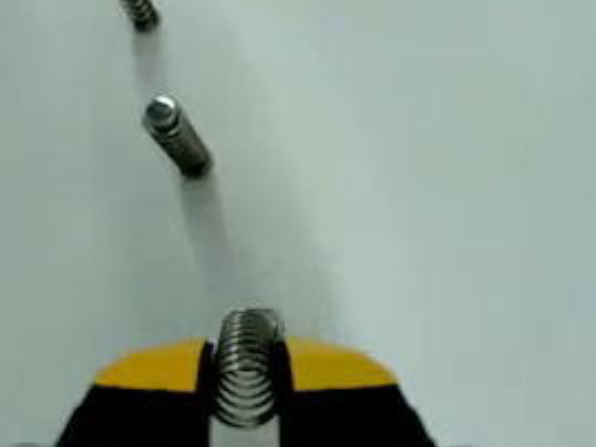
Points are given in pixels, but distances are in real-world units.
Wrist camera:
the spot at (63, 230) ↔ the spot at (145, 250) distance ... 45 mm
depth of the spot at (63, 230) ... 208 mm
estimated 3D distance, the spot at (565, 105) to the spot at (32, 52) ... 302 mm
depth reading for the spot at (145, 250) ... 205 mm
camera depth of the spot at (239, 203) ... 209 mm
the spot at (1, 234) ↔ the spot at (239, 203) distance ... 126 mm
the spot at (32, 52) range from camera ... 228 mm
